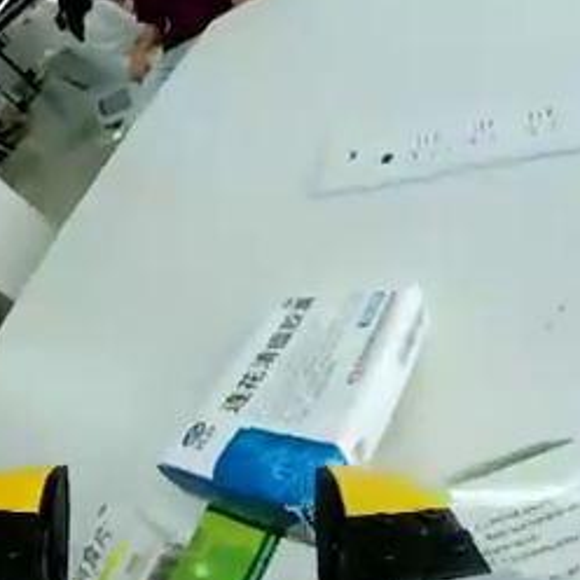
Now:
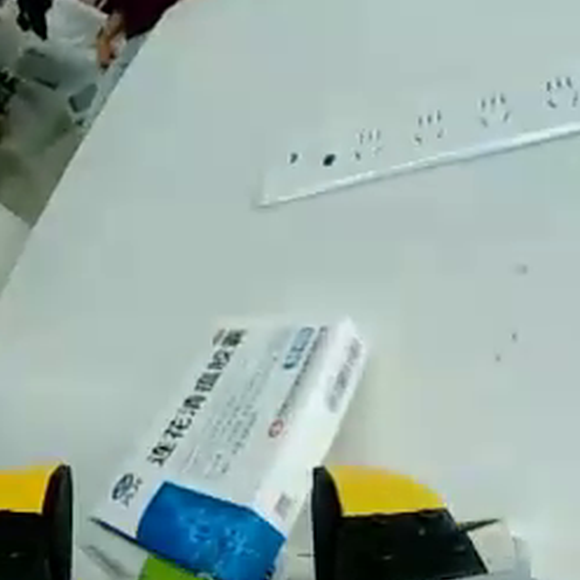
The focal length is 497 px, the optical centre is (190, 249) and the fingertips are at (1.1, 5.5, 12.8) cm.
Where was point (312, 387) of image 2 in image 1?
[384, 344]
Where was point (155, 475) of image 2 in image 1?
[230, 422]
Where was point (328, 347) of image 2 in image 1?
[398, 309]
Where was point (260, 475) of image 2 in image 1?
[341, 418]
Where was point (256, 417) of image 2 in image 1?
[333, 367]
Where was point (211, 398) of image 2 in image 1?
[286, 353]
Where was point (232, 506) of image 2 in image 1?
[317, 444]
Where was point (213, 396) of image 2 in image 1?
[288, 351]
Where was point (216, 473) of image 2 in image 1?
[298, 415]
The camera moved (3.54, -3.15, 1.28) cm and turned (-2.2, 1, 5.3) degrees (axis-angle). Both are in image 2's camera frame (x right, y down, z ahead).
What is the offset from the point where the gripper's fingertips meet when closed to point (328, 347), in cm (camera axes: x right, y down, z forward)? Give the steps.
Match in image 1: (398, 309)
Lens distortion: significant, but it mostly cancels in the depth
Without the rotation = (398, 309) rotated by (2.2, -1, -5.3) degrees = (391, 271)
Disparity in y = 271 − 347 = -76 px
Pixels from centre = 271 − 249 = 22 px
Depth = (focal length × move down − pixels from centre × move ahead) ÷ disparity = (497 × (-3.15) − 22 × 1.28) ÷ (-76) = (-1565.55 − 28.16) ÷ (-76) = -1593.71 ÷ (-76) = 21.0 cm
Right of the camera ≈ 6.1 cm
Down from the camera ≈ 4.3 cm
Offset = (right, down, depth) − fingertips = (6.1, 4.3, 21.0) − (1.1, 5.5, 12.8) = (5.0, -1.2, 8.2) cm
Would closing now pinch that exact spot? no
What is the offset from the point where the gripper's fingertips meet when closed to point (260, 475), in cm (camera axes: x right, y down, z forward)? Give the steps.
Match in image 1: (341, 418)
Lens distortion: too large to triangulate
Depth by eye ≈ 16.7 cm
Right of the camera ≈ 2.6 cm
Down from the camera ≈ 8.3 cm
Offset = (right, down, depth) − fingertips = (2.6, 8.3, 16.7) − (1.1, 5.5, 12.8) = (1.5, 2.8, 3.9) cm
Would closing now pinch that exact spot? no
